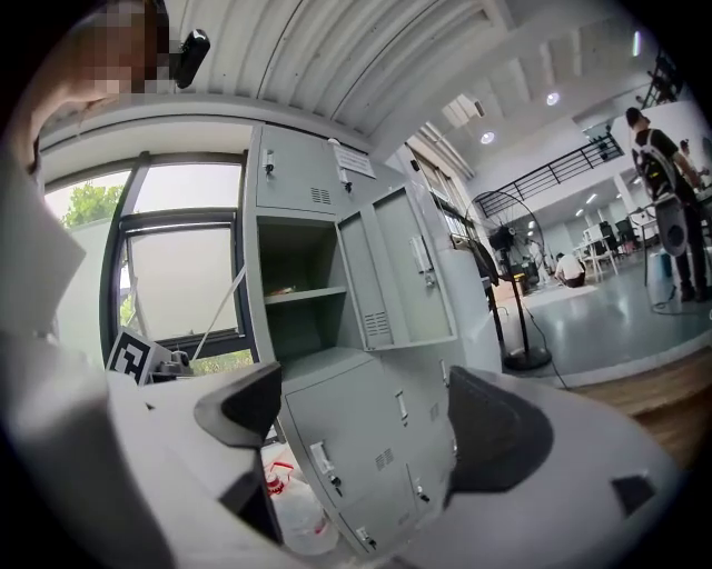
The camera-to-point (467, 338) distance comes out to 788 millimetres.
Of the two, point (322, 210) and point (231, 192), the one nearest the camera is point (322, 210).
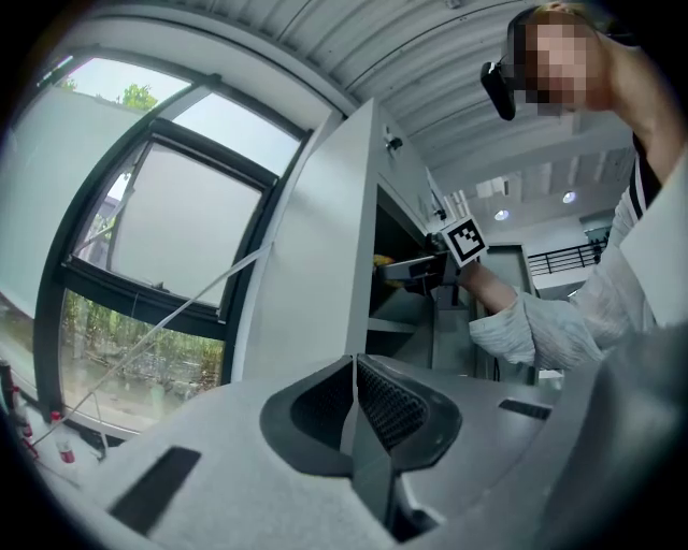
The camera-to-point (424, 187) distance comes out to 475 millimetres.
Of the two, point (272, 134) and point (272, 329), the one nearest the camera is point (272, 329).
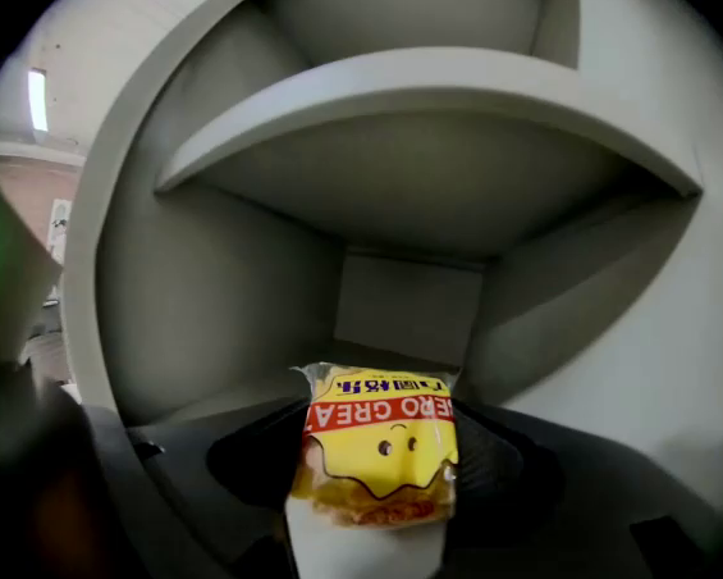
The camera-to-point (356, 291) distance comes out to 418 millimetres.
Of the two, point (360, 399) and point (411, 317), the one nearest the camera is point (360, 399).
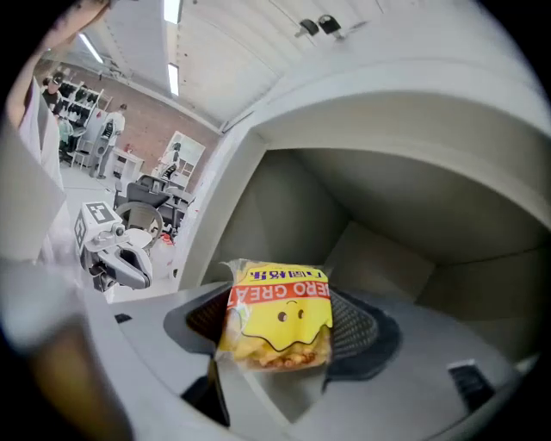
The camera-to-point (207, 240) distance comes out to 127 millimetres.
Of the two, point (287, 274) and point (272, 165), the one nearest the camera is point (287, 274).
